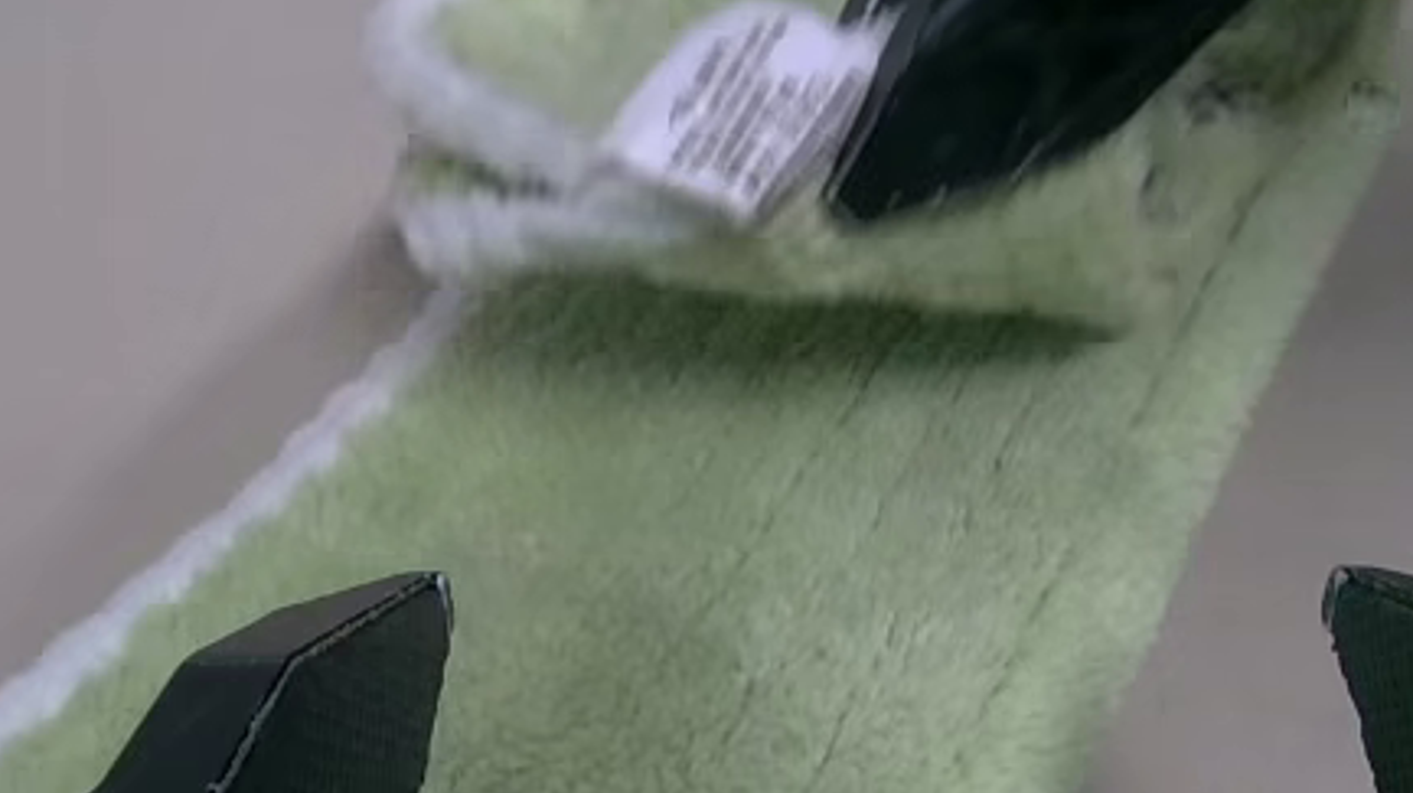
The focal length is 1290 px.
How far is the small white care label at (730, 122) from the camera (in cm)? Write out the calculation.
Physical size ≈ 2.5 cm
Edges: (689, 196), (799, 3)
Apparent size = √((799 - 689)² + (196 - 3)²) = 222 px
Distance = focal length × physical size / apparent size = 1290 × 2.5 / 222 = 14.5 cm
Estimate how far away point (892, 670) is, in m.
0.148
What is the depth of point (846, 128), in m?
0.140
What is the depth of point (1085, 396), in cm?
17.3
